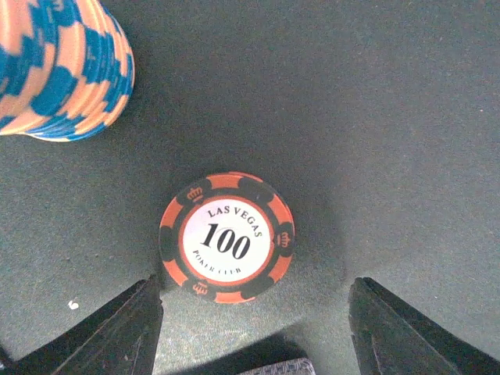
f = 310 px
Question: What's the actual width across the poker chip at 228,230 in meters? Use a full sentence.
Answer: A gripper closing on the poker chip at 228,230 needs an opening of about 0.039 metres.

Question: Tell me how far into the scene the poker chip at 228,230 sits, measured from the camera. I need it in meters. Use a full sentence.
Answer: Seen from the camera, the poker chip at 228,230 lies at a depth of 0.088 metres.

